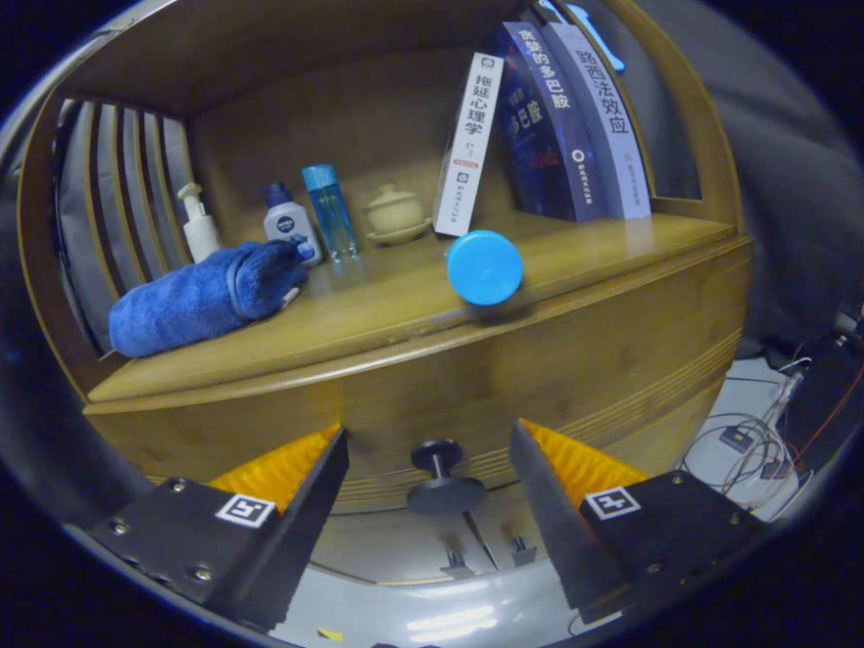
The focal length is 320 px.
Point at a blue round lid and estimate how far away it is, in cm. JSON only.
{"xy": [484, 259], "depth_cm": 12.9}
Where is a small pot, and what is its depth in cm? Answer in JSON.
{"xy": [393, 213], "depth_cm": 35.2}
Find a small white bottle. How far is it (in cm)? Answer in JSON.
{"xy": [288, 225], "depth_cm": 37.4}
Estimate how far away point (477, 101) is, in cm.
25.4
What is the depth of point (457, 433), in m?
0.146
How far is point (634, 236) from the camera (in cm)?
18.3
